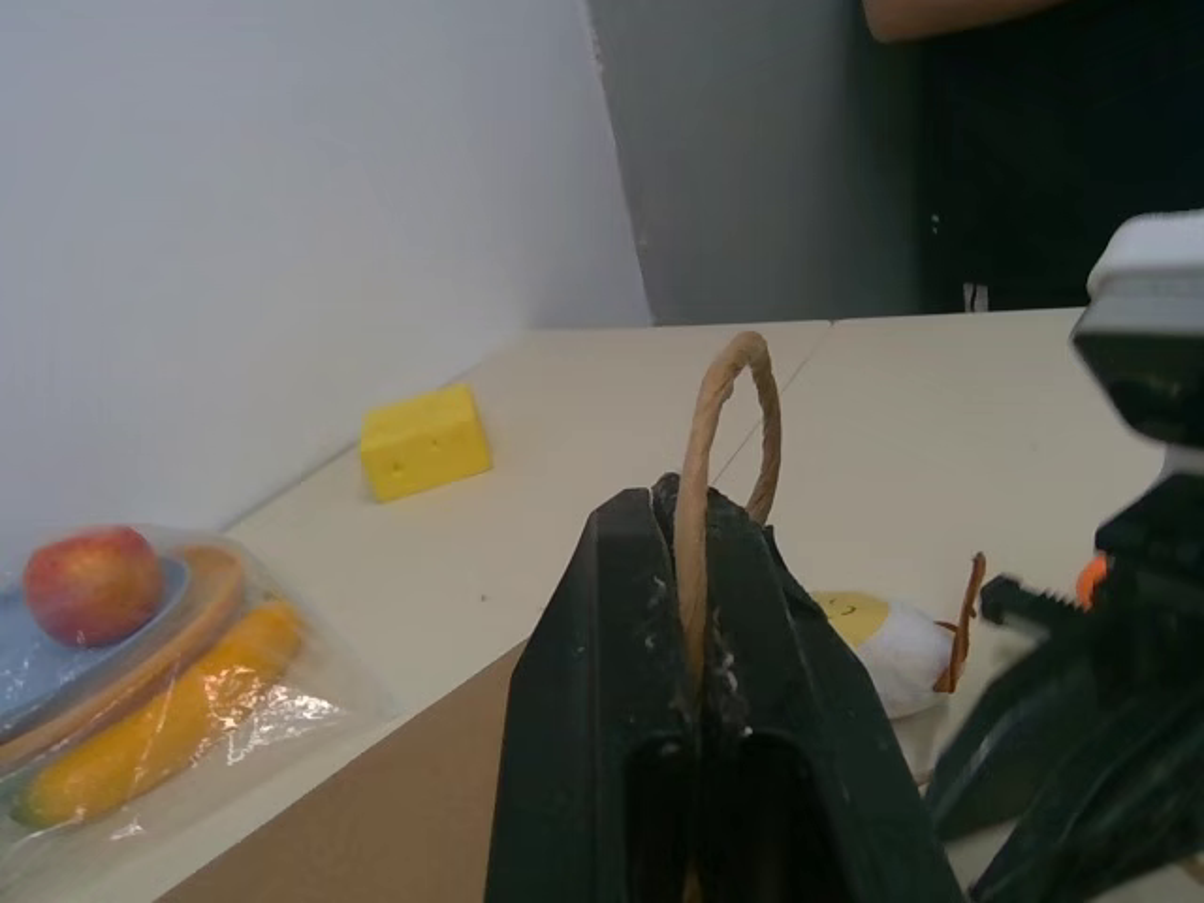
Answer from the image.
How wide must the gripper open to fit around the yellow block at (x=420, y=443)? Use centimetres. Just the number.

9.9

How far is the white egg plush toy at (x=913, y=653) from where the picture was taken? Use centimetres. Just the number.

27.7

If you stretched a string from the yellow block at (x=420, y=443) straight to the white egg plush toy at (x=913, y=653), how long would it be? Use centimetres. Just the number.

41.8

